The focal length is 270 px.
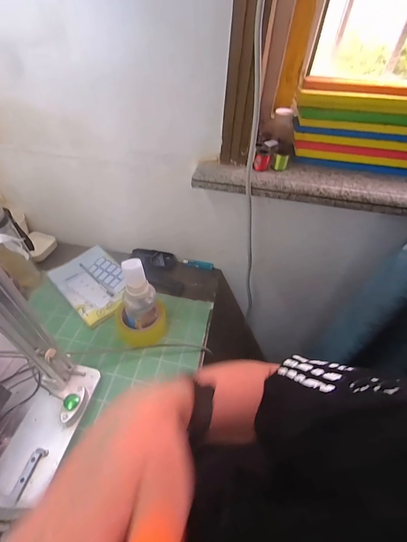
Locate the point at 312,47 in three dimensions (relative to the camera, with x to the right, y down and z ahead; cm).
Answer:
(20.6, -42.3, 50.8)

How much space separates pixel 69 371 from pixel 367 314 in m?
0.598

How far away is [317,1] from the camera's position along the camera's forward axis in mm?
458

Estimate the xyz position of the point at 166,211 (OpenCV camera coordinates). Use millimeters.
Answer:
(-86, -138, 625)

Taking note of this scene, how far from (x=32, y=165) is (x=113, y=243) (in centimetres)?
24.7

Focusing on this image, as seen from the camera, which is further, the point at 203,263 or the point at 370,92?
the point at 203,263

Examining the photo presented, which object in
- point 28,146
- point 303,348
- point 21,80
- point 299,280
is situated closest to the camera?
point 21,80

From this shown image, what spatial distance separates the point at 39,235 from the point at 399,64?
254.2 centimetres

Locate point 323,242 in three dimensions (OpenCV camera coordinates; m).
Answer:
(0.262, -0.064, 0.602)

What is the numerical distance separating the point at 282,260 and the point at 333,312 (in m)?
0.175

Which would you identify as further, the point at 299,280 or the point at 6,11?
the point at 299,280

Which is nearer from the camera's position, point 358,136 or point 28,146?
point 358,136

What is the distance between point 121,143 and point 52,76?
151mm

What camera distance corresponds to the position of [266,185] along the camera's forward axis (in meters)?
0.479

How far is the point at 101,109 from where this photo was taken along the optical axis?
0.494 metres

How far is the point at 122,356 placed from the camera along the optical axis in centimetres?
55.9

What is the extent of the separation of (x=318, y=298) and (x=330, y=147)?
1.176ft

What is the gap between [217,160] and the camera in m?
0.503

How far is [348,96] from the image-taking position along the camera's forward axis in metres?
0.451

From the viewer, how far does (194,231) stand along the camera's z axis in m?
0.648

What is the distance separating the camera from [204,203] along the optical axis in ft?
1.903

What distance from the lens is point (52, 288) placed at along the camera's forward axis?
2.109 ft

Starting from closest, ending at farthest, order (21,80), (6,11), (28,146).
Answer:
(6,11)
(21,80)
(28,146)
